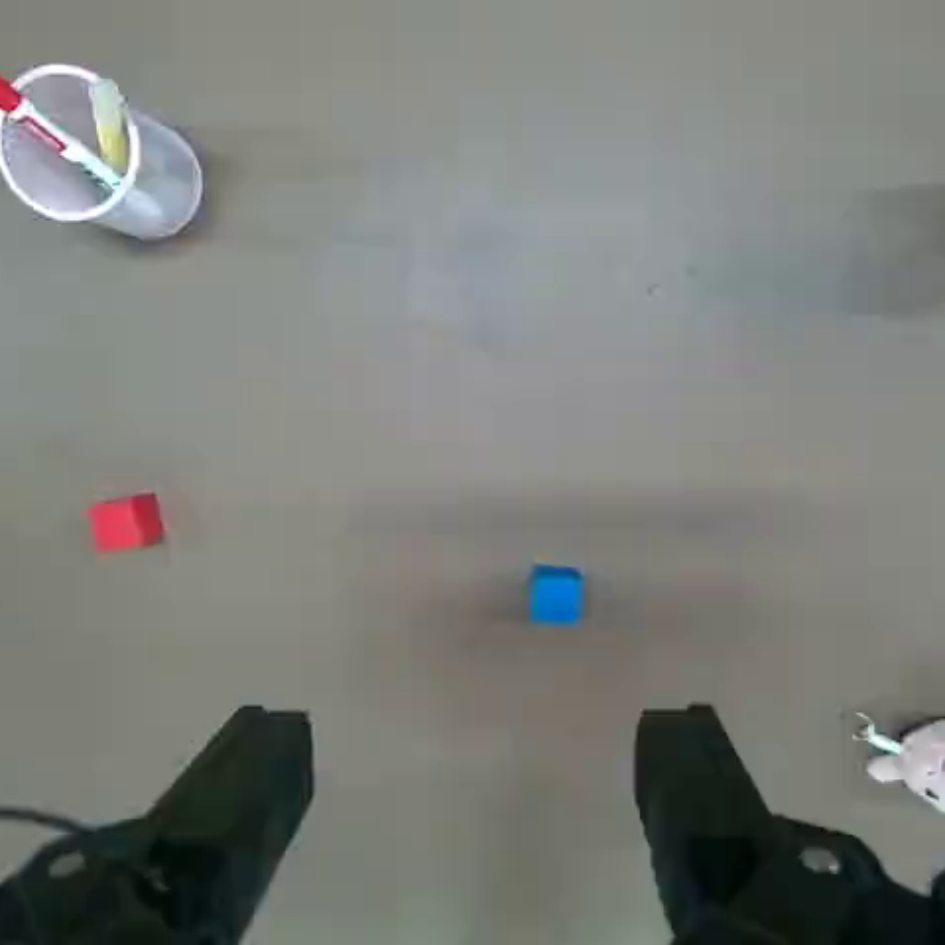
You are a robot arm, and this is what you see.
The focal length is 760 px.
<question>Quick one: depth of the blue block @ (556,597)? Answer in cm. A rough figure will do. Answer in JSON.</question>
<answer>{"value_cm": 56}</answer>
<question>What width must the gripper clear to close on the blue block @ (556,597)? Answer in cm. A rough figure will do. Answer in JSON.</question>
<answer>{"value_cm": 4}</answer>
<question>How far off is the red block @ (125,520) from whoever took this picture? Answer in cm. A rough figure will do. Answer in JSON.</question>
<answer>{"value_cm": 56}</answer>
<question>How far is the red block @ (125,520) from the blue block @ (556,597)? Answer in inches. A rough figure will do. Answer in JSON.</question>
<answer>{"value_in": 13}</answer>
